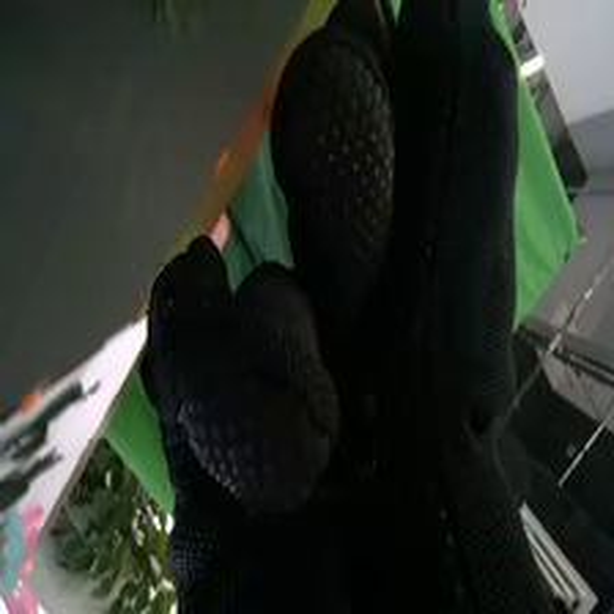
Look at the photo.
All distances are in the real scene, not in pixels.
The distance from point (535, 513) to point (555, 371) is 2.3 ft.
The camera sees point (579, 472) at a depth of 6.8 ft.
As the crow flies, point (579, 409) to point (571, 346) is 0.9 ft.
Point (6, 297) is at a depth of 0.4 ft.
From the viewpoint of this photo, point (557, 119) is 9.3 ft away.
